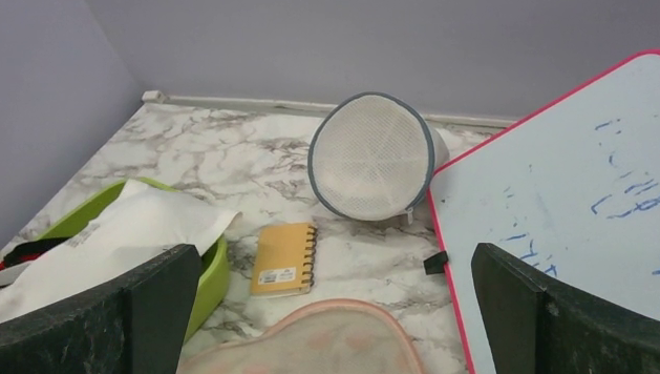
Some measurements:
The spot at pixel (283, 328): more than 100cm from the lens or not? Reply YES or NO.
NO
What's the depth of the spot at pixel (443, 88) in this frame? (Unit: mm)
about 717mm
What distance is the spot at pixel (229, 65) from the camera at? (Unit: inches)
about 34.1in
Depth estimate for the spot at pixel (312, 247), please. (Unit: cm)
about 60.5cm
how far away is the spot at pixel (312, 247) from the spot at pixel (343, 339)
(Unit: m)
about 0.141m
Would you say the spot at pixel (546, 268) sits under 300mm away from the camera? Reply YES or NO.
NO
